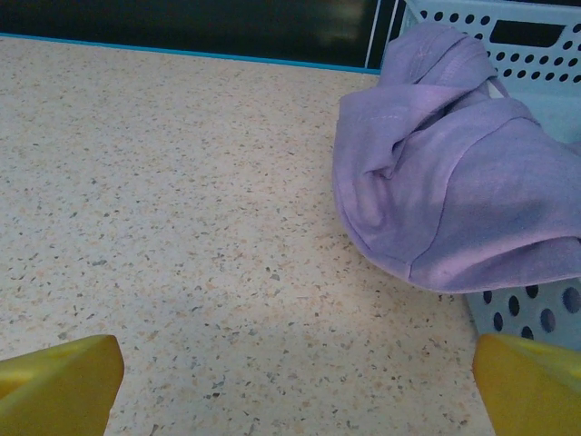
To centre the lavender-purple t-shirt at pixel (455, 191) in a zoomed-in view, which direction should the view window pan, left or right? right
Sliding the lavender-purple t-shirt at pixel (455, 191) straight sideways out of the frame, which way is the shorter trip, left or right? right
